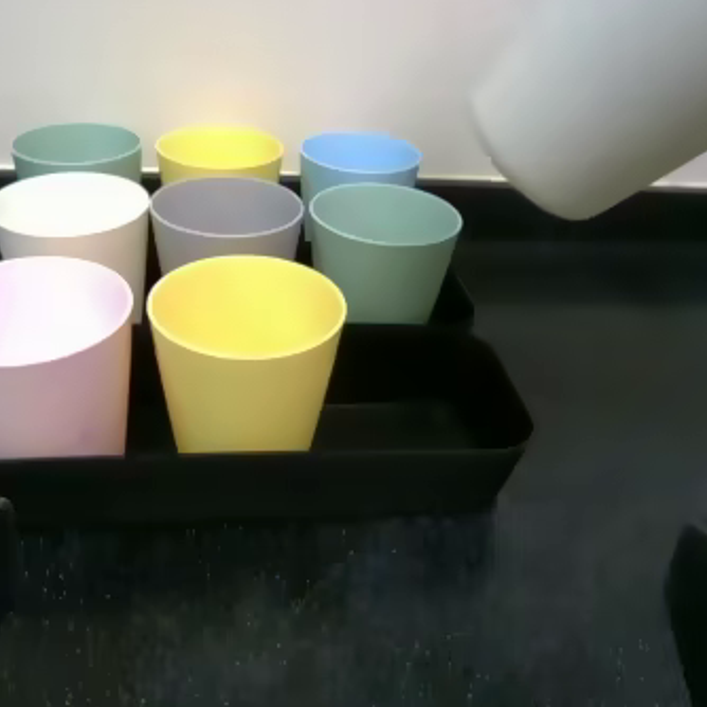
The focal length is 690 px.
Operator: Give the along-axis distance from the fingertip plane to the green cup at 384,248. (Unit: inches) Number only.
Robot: 9.1
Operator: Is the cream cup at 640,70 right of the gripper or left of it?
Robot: right
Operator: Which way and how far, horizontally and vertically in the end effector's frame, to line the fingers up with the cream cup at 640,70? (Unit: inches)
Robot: 3.0 right, then 2.3 up
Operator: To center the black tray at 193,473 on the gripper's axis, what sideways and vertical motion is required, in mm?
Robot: 52 left, then 88 down
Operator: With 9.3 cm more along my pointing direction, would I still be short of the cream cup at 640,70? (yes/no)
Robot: Yes
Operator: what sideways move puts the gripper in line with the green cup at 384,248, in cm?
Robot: 2.0 right
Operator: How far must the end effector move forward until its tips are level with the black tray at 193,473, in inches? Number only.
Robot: 5.3
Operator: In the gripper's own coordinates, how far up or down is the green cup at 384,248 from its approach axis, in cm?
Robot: 3.1 down
